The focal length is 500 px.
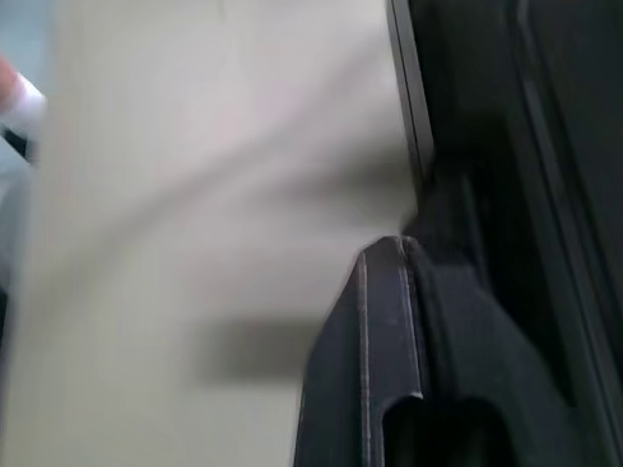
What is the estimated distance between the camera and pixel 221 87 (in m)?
0.146

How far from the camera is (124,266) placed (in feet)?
0.418

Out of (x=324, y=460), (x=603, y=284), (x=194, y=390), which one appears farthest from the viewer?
(x=194, y=390)

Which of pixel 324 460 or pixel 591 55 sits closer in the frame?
pixel 324 460

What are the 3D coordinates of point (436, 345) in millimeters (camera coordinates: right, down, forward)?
(16, 15, 65)

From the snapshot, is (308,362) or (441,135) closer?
(308,362)

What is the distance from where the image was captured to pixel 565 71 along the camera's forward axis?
95mm

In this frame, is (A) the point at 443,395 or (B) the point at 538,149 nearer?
(A) the point at 443,395

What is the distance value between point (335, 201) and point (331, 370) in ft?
0.240

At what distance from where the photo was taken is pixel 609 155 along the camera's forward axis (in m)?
0.086

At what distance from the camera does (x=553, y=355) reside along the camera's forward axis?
73mm

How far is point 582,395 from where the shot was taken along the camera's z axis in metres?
0.070

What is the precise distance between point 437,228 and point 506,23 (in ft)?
0.152

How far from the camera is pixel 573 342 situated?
7.3cm

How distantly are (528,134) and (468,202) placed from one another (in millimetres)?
18

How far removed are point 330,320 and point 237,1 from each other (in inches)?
4.94

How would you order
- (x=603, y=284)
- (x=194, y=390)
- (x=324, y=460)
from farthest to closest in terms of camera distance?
(x=194, y=390) > (x=603, y=284) > (x=324, y=460)

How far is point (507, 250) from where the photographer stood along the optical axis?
0.081 metres

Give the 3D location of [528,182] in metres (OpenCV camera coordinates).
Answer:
(0.037, -0.009, 0.084)

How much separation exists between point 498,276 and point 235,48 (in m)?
0.108

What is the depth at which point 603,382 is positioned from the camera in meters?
0.071

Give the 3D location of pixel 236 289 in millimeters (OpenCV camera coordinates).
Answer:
(-18, 14, 124)

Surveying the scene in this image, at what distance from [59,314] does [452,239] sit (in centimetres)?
9.5
